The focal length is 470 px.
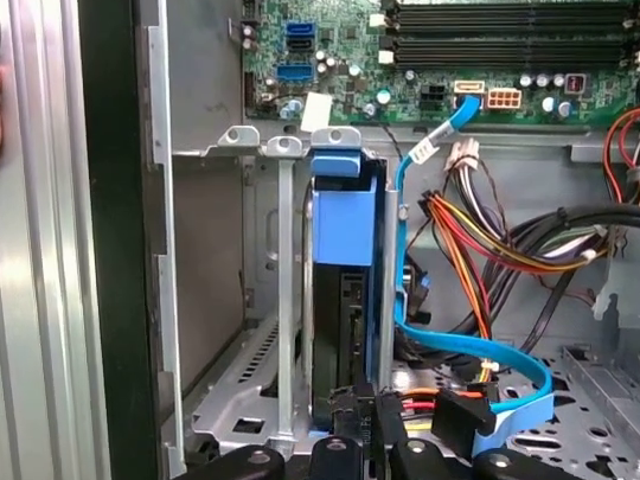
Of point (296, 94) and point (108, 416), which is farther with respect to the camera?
point (296, 94)

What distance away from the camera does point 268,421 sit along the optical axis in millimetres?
205

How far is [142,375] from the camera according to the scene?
17.1 cm

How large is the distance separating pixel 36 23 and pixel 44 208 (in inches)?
5.32

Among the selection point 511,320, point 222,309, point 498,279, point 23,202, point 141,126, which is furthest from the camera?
point 23,202

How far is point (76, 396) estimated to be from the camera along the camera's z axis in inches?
15.36

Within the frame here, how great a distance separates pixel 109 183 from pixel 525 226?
21.3cm

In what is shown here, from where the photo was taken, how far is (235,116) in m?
0.300

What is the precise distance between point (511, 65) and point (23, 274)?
389mm

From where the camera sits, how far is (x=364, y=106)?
29.6 centimetres

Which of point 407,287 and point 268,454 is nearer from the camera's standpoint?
point 268,454

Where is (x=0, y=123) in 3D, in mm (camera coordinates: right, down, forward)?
(-240, -87, 351)

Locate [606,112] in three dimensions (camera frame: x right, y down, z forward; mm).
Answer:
(172, -77, 275)

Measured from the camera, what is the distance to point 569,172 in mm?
294

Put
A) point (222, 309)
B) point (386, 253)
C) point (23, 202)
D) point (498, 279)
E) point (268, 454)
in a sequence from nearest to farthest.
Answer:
point (268, 454), point (386, 253), point (498, 279), point (222, 309), point (23, 202)

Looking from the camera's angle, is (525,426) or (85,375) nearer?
(525,426)

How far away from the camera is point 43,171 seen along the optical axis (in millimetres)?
359

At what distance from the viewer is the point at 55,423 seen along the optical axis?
1.305ft

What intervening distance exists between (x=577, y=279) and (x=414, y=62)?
0.177 metres

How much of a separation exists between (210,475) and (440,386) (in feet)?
0.609

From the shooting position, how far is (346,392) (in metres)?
0.158

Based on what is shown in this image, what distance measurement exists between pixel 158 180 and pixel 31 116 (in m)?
0.257

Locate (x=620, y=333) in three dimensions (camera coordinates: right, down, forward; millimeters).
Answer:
(193, 60, 296)
